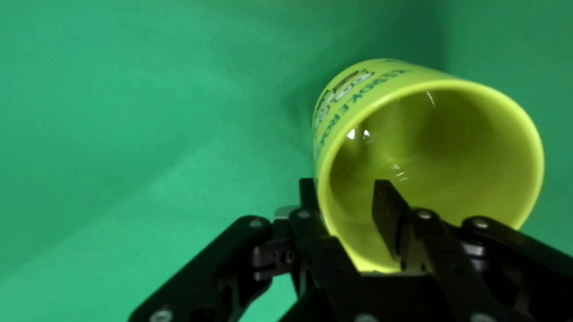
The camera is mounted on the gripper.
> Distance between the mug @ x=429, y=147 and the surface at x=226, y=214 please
~149 millimetres
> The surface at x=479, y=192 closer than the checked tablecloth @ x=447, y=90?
No checked tablecloth in view, so I can't say.
